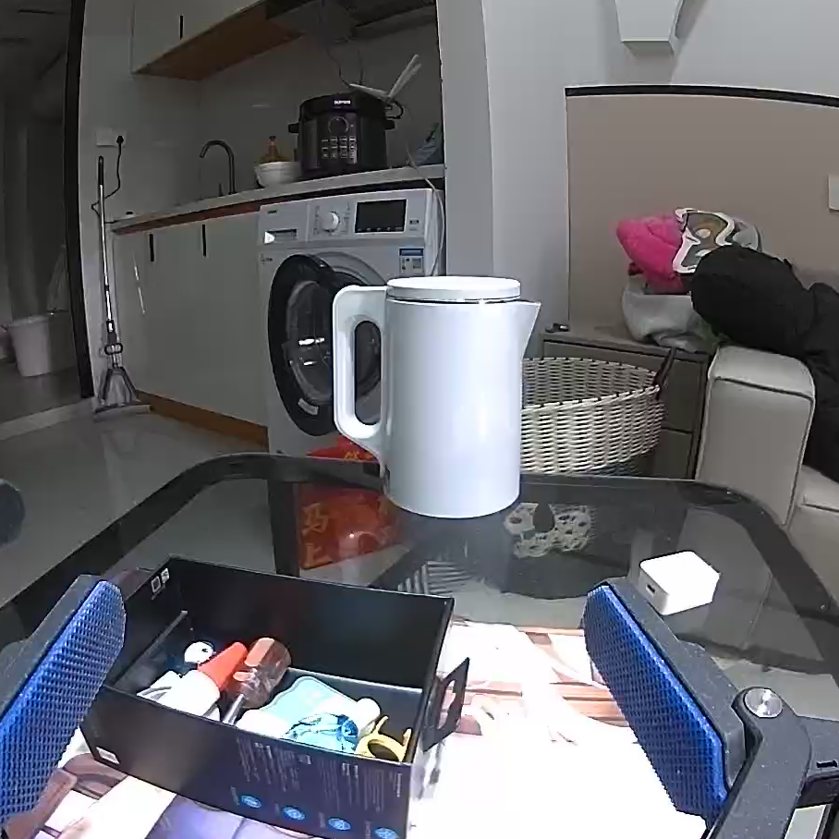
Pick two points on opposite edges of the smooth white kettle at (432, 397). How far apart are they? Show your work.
Actual span ≈ 19.5 cm
Edges: (334, 397), (521, 397)
Apparent span = 521 − 334 = 187 px
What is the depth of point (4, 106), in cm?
270.3
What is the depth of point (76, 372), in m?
3.07
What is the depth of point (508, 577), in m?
0.44
